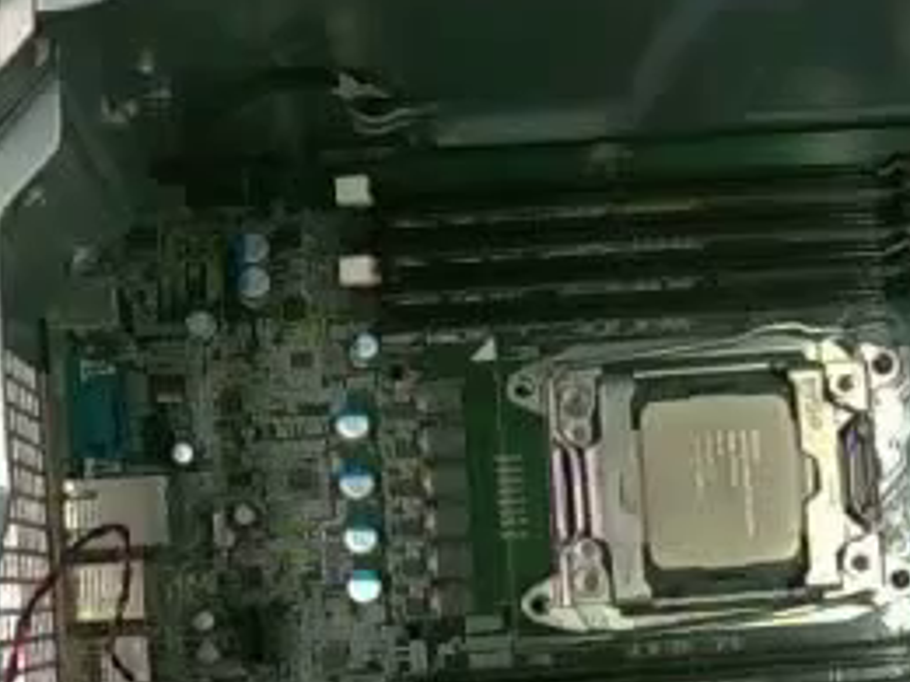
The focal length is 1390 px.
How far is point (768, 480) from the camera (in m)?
0.352
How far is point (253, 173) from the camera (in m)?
0.360
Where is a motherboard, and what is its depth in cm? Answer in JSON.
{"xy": [656, 617], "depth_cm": 35.5}
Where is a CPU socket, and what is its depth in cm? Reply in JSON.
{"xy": [712, 463], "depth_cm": 35.2}
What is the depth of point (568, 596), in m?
0.354
